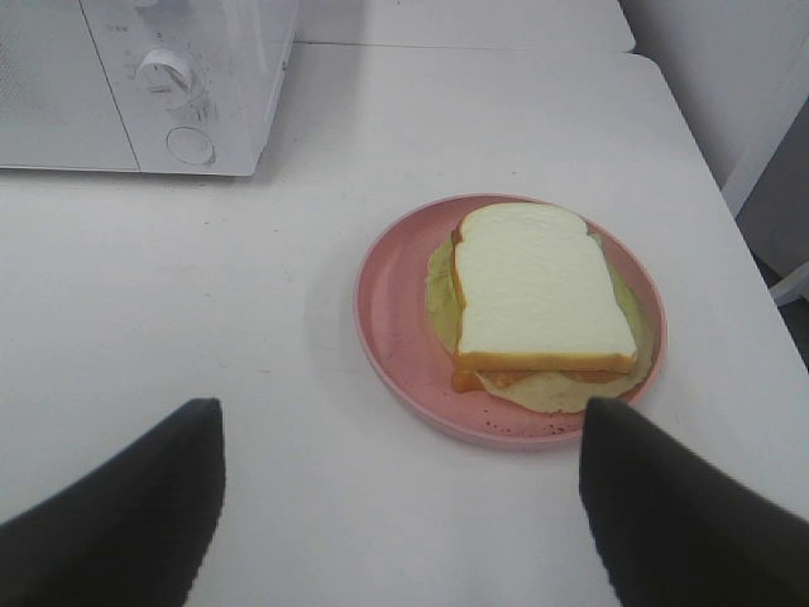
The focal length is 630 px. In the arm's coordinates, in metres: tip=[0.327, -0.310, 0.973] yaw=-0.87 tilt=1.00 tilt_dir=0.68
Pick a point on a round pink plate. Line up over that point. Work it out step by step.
Round pink plate: pixel (381, 318)
Spot straight below the gripper: below the image
Error right in the image ~ -0.002 m
Error up in the image ~ 0.194 m
Image right, in the arm's axes = (cos(yaw), sin(yaw)) = (cos(-0.87), sin(-0.87)) = (0.645, -0.764)
Image up, in the arm's axes = (-sin(yaw), cos(yaw)) = (0.764, 0.645)
Move = error right * image right + error up * image up = -0.002 * (0.645, -0.764) + 0.194 * (0.764, 0.645) = (0.147, 0.127) m
Target = tip + move = (0.327, -0.310) + (0.147, 0.127) = (0.474, -0.183) m
Length of the move = sqrt(0.147**2 + 0.127**2) = 0.194 m
Already lined up (within 0.02 m)? 0.194 >= 0.02, so no
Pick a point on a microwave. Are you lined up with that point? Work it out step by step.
Microwave: pixel (140, 76)
Spot straight below the gripper: below the image
Error right in the image ~ -0.169 m
Error up in the image ~ 0.325 m
Image right, in the arm's axes = (cos(yaw), sin(yaw)) = (cos(-0.87), sin(-0.87)) = (0.645, -0.764)
Image up, in the arm's axes = (-sin(yaw), cos(yaw)) = (0.764, 0.645)
Move = error right * image right + error up * image up = -0.169 * (0.645, -0.764) + 0.325 * (0.764, 0.645) = (0.139, 0.339) m
Target = tip + move = (0.327, -0.310) + (0.139, 0.339) = (0.466, 0.029) m
Length of the move = sqrt(0.139**2 + 0.339**2) = 0.366 m
Lined up (within 0.02 m)? 0.366 >= 0.02, so no
